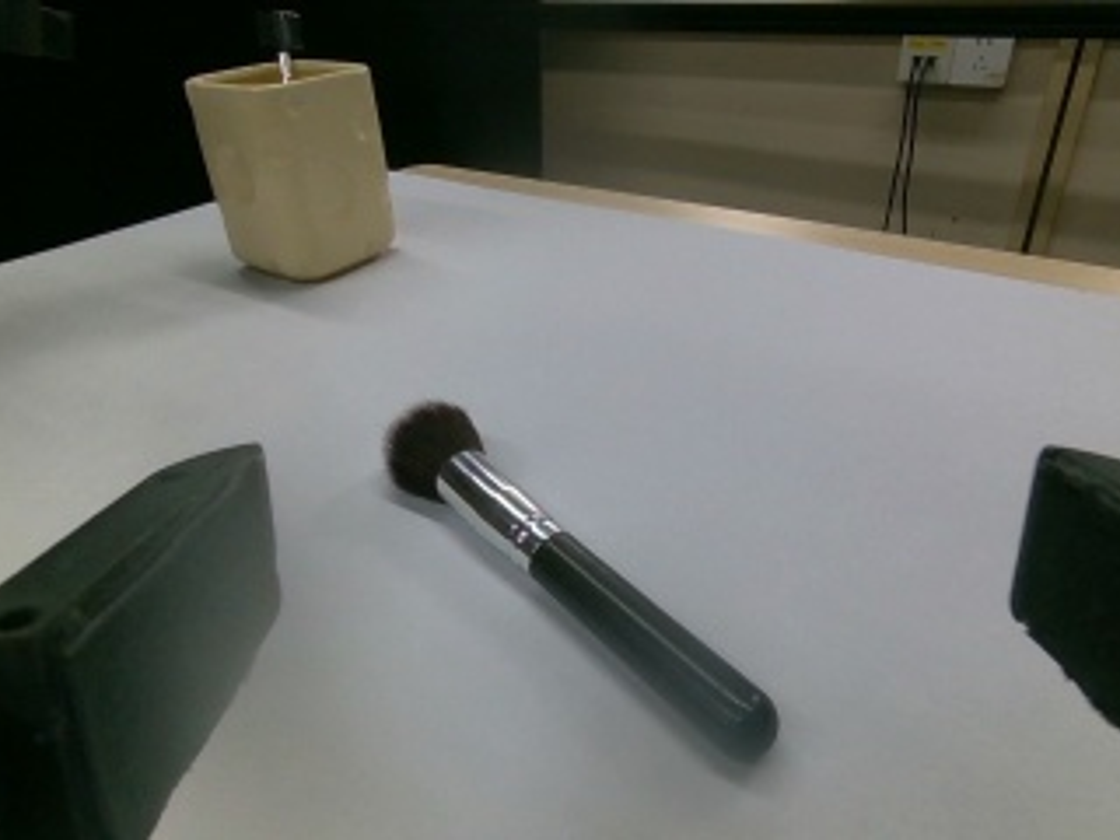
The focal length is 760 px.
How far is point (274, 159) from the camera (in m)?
0.40
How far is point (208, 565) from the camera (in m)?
0.07
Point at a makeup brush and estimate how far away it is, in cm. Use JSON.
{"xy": [442, 470], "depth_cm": 24.9}
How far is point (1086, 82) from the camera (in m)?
1.21
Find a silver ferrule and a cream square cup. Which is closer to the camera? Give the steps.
Silver ferrule: at (505, 516), depth ≈ 22.8 cm
Cream square cup: at (288, 134), depth ≈ 39.7 cm
Depths: 22.8 < 39.7
Closer to the camera: silver ferrule
